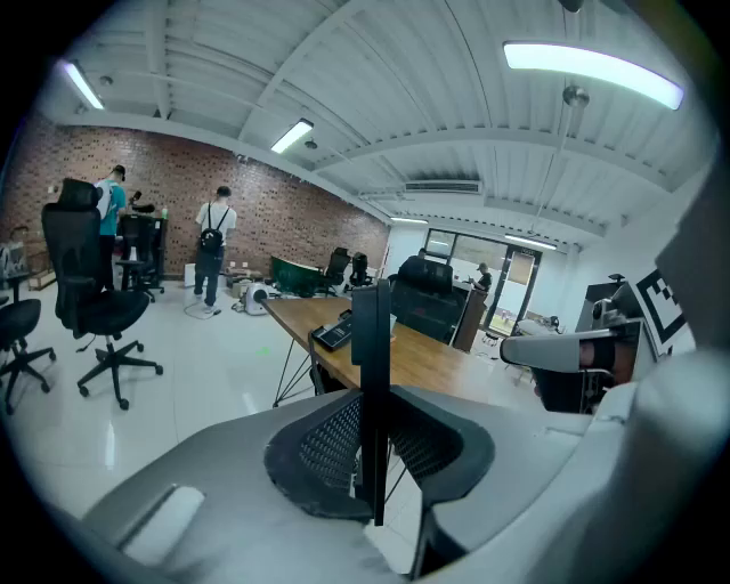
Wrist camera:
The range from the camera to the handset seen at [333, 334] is 0.54 m.
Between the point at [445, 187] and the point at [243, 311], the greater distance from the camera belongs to the point at [445, 187].
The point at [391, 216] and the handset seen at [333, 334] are 4.87 m apart.
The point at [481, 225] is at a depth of 3.54 m.
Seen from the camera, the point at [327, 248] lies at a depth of 4.07 m.
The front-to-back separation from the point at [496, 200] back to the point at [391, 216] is 2.36 m.
